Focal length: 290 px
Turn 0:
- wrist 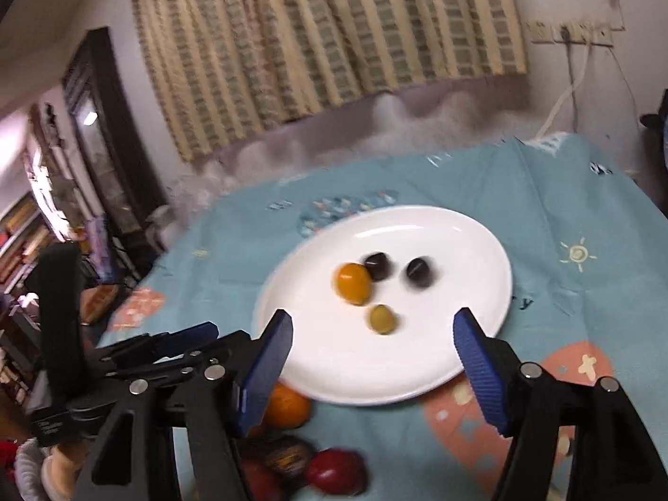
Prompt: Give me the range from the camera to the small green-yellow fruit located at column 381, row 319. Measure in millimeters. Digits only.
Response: 253

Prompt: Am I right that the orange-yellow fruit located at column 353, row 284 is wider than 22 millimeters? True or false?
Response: True.

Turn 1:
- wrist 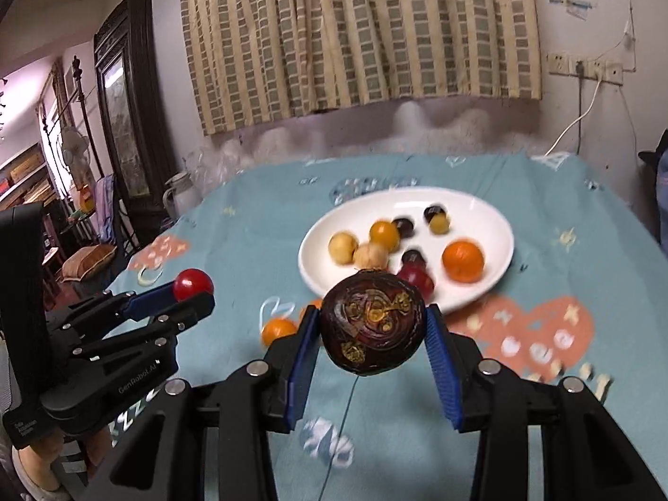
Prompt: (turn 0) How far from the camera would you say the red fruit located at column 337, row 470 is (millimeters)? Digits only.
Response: 143

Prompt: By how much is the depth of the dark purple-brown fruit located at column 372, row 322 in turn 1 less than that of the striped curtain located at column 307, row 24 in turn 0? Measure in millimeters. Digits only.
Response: 586

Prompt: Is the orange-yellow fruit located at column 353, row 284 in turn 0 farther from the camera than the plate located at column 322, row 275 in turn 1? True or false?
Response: False.

